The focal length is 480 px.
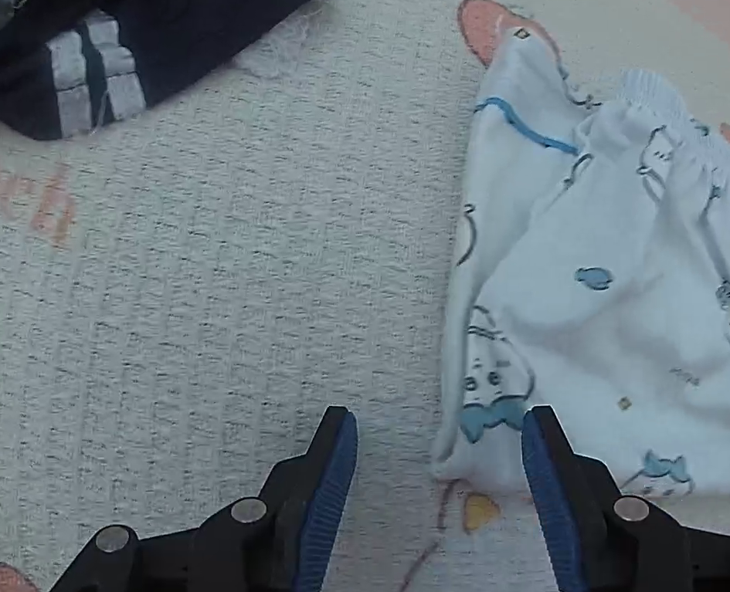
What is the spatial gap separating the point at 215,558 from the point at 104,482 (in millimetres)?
71

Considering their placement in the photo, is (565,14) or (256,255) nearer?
(256,255)

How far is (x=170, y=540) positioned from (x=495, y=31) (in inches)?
8.50

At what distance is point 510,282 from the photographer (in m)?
0.138

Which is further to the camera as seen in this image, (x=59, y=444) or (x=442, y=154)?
(x=442, y=154)

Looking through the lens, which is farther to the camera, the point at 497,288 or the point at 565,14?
the point at 565,14

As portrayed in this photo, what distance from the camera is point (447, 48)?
173 millimetres

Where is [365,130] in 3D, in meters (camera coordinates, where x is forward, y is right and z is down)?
(0.156, -0.001, -0.056)

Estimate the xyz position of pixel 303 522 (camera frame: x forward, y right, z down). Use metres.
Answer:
(0.075, -0.012, 0.039)

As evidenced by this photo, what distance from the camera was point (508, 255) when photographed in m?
0.142

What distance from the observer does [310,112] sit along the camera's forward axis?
0.498 ft

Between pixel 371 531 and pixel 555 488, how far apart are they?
0.069 m

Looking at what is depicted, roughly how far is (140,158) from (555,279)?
0.136 meters

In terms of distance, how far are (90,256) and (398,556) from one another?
5.03 inches

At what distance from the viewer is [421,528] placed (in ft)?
0.437

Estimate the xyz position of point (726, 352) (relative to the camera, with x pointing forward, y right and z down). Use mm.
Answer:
(155, 149, 24)

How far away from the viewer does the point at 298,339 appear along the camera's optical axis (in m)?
0.136

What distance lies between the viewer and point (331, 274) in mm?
143

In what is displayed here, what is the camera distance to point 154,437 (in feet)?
0.394

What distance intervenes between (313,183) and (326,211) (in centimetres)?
1.0

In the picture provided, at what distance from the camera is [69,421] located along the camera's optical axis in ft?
0.373
